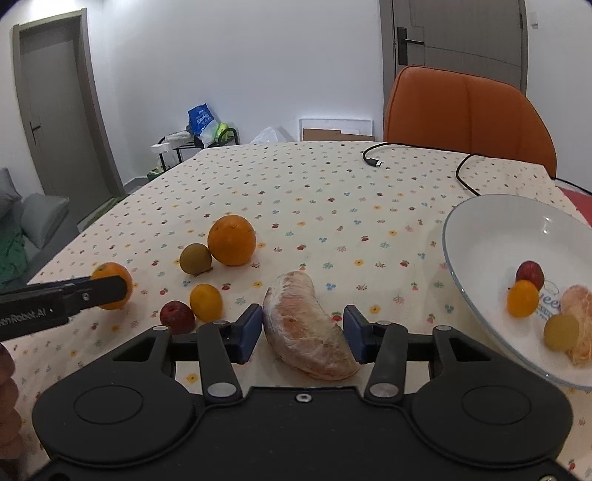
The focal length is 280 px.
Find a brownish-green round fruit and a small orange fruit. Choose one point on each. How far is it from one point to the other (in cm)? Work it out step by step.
Brownish-green round fruit: at (196, 258), depth ≈ 21.0 cm
Small orange fruit: at (231, 238), depth ≈ 20.7 cm
Gap across the image ≈ 3.5 cm
Depth gap = 21.0 − 20.7 = 0.3 cm
Straight-line distance = √(gap across the image² + depth gap²) = √(3.5² + 0.3²) = 3.5 cm
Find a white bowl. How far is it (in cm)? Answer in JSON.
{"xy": [490, 234], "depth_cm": 19.9}
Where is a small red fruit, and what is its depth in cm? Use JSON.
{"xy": [529, 271], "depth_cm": 14.8}
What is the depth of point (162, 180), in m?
0.412
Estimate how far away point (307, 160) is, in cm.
40.9
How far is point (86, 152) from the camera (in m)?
1.818
